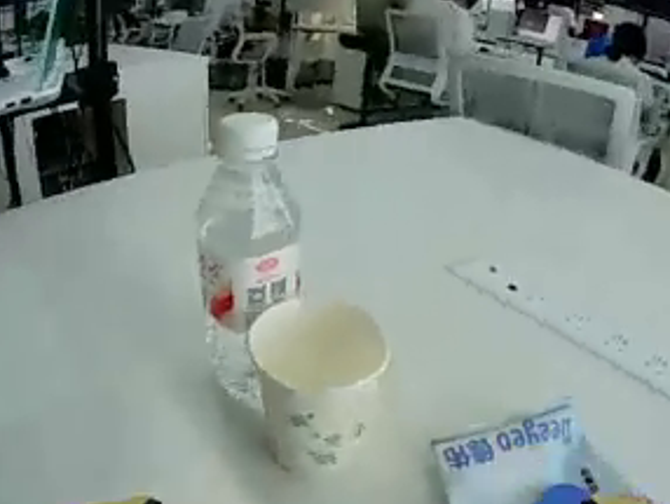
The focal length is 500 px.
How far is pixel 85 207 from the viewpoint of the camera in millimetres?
610

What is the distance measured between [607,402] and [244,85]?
4632mm

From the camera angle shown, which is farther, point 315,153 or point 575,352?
point 315,153

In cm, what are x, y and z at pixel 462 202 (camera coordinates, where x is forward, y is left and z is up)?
(66.2, -17.4, 6.9)

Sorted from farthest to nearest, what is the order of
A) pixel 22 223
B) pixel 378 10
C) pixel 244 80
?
pixel 244 80 → pixel 378 10 → pixel 22 223

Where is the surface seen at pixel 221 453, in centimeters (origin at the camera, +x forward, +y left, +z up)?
(28.8, 7.3, -12.5)

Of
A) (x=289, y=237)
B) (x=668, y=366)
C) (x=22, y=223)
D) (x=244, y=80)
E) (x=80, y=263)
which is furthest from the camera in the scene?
(x=244, y=80)

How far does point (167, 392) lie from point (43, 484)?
0.374ft

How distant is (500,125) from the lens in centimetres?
110.9

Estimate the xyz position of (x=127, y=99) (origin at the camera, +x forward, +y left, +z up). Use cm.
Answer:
(194.0, 89.3, 66.5)

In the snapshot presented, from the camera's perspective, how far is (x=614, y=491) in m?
0.24

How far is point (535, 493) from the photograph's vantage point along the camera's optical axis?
9.71 inches

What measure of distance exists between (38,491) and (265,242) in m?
0.21

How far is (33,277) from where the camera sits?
454 millimetres

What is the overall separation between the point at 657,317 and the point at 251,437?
16.36 inches

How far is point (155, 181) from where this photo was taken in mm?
691

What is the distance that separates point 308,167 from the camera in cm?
75.4

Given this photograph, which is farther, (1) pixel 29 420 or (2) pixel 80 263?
(2) pixel 80 263

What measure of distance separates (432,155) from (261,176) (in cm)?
62.2

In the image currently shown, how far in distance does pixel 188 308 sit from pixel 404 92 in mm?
2947

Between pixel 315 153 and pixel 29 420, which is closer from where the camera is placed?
pixel 29 420

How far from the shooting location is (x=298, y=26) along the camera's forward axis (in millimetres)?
4428

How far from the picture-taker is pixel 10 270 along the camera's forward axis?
0.47m
